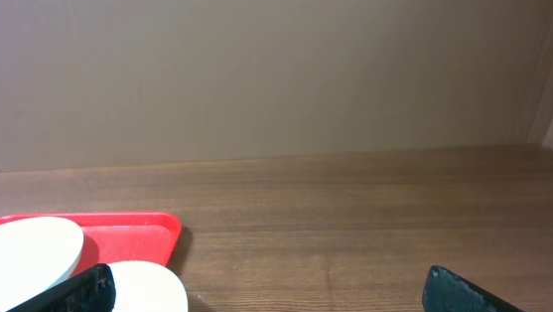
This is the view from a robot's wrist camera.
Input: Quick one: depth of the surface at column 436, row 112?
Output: About 61.0 centimeters
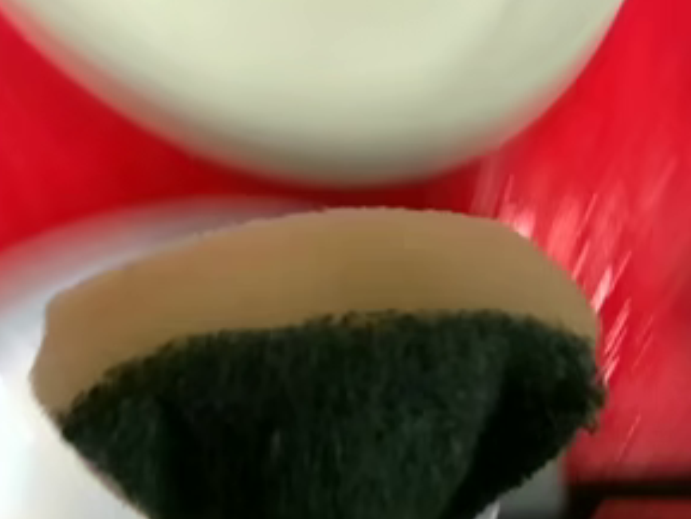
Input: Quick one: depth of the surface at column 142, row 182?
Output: About 16.6 centimeters
